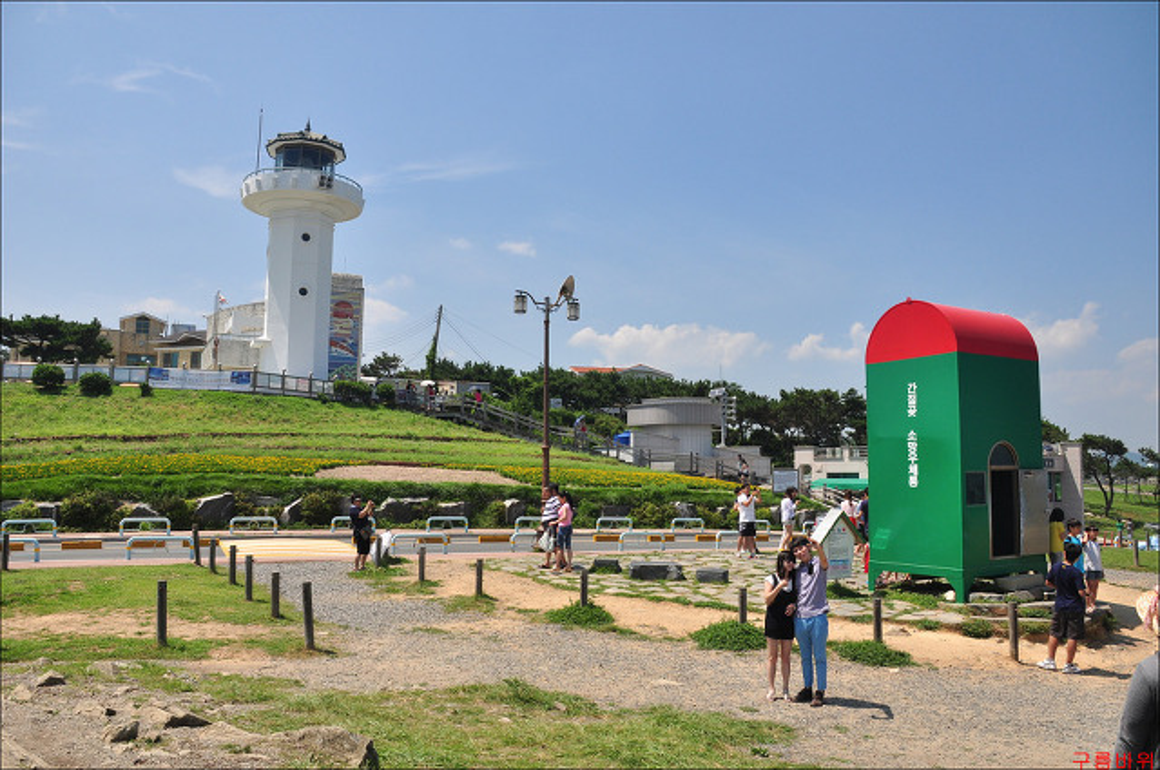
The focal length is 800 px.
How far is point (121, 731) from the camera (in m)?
6.270
